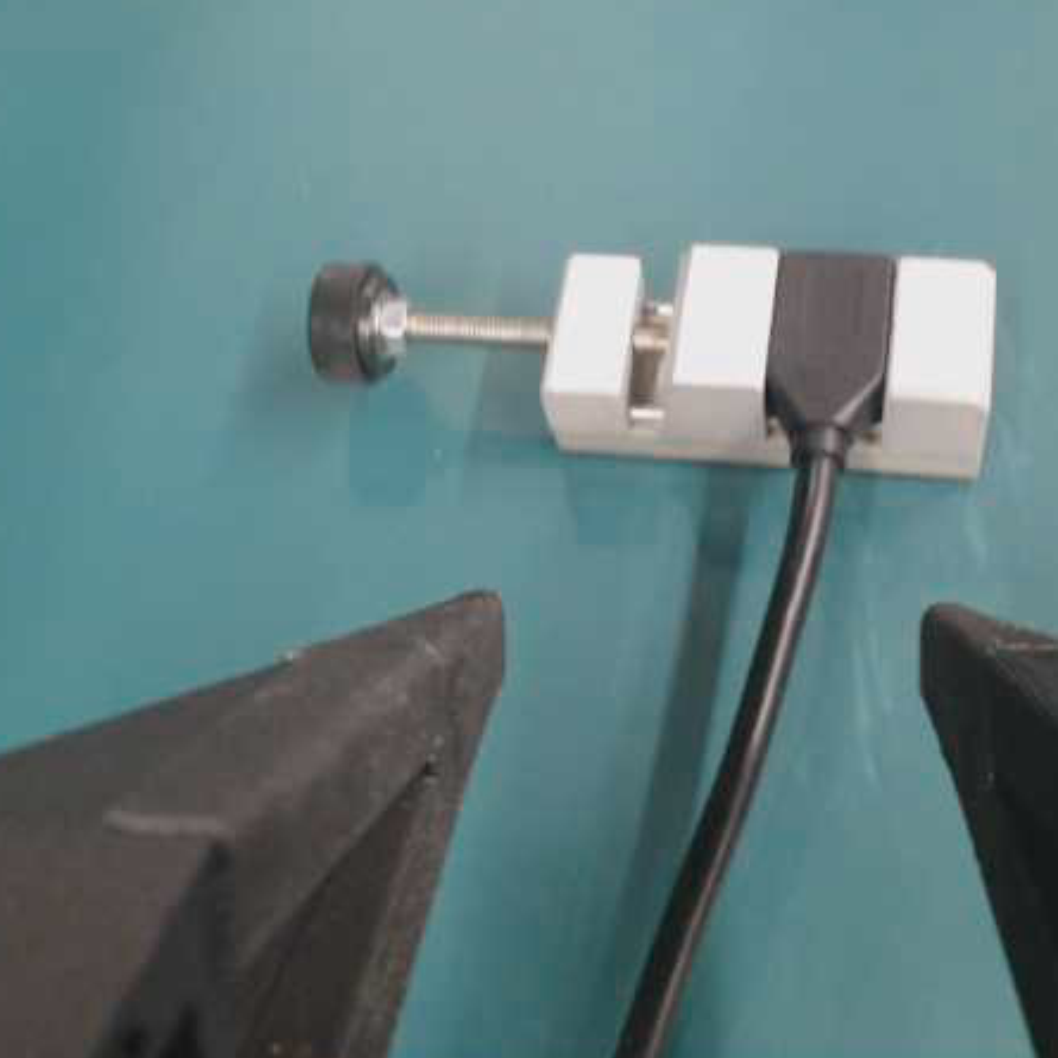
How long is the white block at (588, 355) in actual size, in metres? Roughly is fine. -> around 0.03 m
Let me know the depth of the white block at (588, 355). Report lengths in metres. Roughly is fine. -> around 0.22 m
